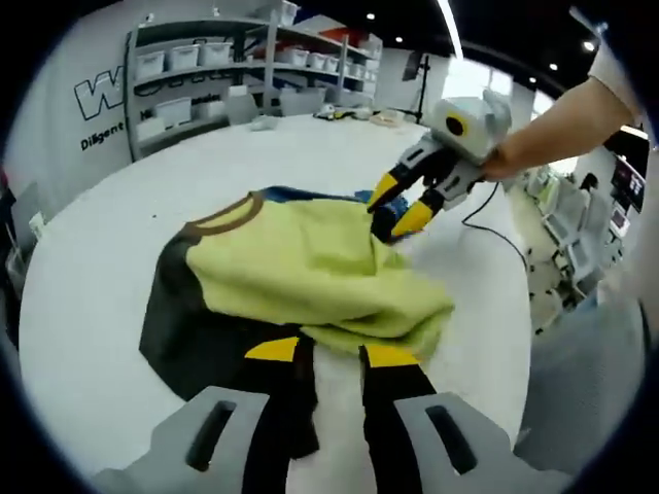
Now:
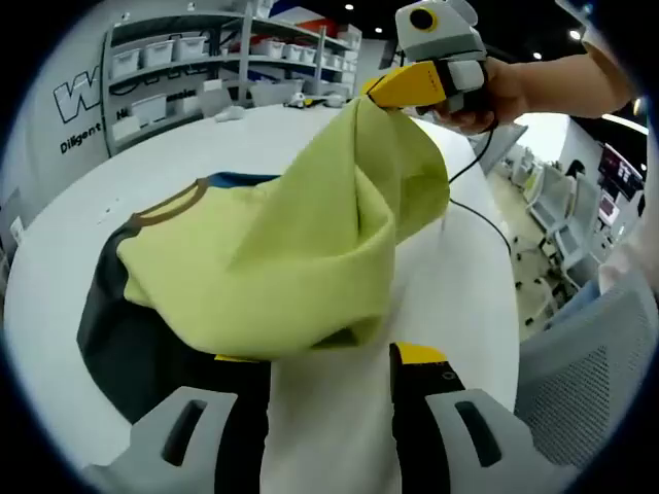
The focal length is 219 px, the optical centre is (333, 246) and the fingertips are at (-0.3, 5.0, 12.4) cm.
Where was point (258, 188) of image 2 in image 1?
[314, 204]
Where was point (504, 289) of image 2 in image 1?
[519, 303]
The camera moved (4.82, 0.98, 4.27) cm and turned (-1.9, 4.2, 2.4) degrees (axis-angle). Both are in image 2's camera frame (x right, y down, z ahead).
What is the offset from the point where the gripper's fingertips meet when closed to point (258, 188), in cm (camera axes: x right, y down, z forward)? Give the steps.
Same point in image 1: (314, 204)
Lens distortion: too large to triangulate
Estimated depth ~ 27.6 cm
Right of the camera ~ -10.1 cm
Down from the camera ~ -7.8 cm
From the fingertips = (right, down, depth) - fingertips = (-10.1, -7.8, 27.6) - (-0.3, 5.0, 12.4) = (-9.8, -12.8, 15.2) cm
Is that point where the fingertips would close? no
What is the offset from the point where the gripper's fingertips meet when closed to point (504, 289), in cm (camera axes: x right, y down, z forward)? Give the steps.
Same point in image 1: (519, 303)
Lens distortion: too large to triangulate
Estimated depth ~ 20.0 cm
Right of the camera ~ 20.4 cm
Down from the camera ~ 5.2 cm
From the fingertips = (right, down, depth) - fingertips = (20.4, 5.2, 20.0) - (-0.3, 5.0, 12.4) = (20.7, 0.2, 7.6) cm
Is that point where the fingertips would close? no
